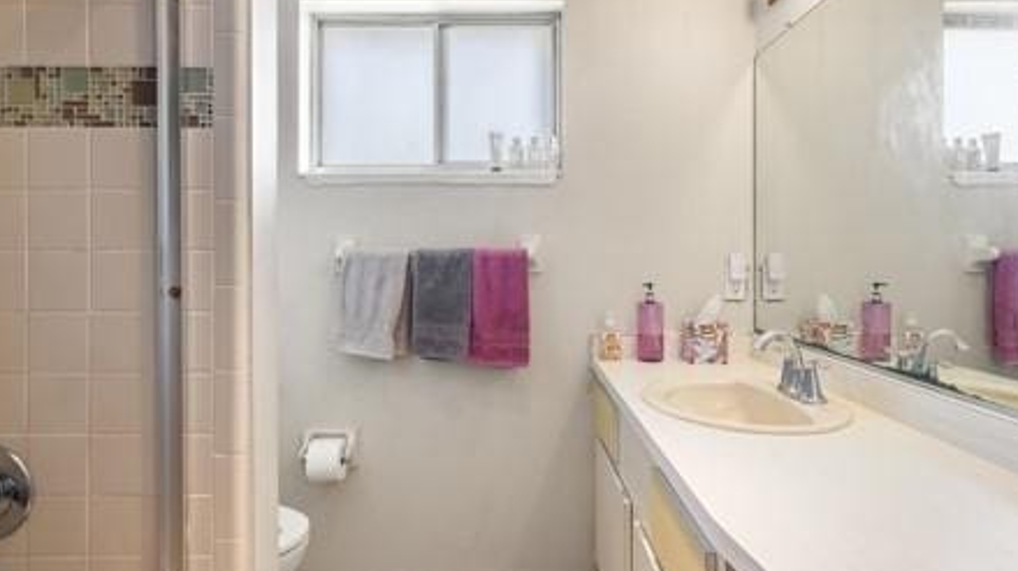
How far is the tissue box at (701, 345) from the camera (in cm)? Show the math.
Edge pixels: (679, 342), (729, 342)
Physical size ≈ 16.6 cm
Apparent size = 729 - 679 = 50 px
Focal length ≈ 590 px
Distance from the camera = focal length × physical size / apparent size = 590 × 16.6 / 50 = 195.9 cm
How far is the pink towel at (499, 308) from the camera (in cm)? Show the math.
Edge pixels: (499, 248), (499, 368)
Physical size ≈ 40.2 cm
Apparent size = 368 - 248 = 120 px
Distance from the camera = focal length × physical size / apparent size = 590 × 40.2 / 120 = 197.7 cm
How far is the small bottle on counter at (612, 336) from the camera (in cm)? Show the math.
Edge pixels: (611, 312), (611, 360)
Physical size ≈ 16.4 cm
Apparent size = 360 - 312 = 48 px
Distance from the camera = focal length × physical size / apparent size = 590 × 16.4 / 48 = 201.6 cm
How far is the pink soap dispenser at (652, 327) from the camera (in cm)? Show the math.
Edge pixels: (650, 281), (650, 363)
Physical size ≈ 27.7 cm
Apparent size = 363 - 281 = 82 px
Distance from the camera = focal length × physical size / apparent size = 590 × 27.7 / 82 = 199.3 cm
